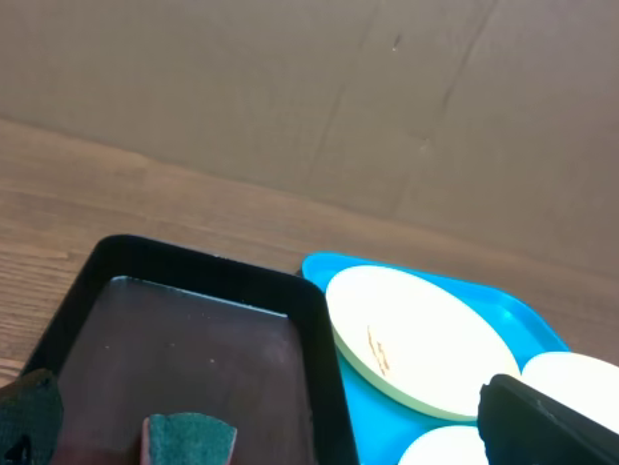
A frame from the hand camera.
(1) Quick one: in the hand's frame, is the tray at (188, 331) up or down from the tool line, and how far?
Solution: 13.7 centimetres down
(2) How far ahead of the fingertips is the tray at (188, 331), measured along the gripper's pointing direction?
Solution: 19.7 centimetres
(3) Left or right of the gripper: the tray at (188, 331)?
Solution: left
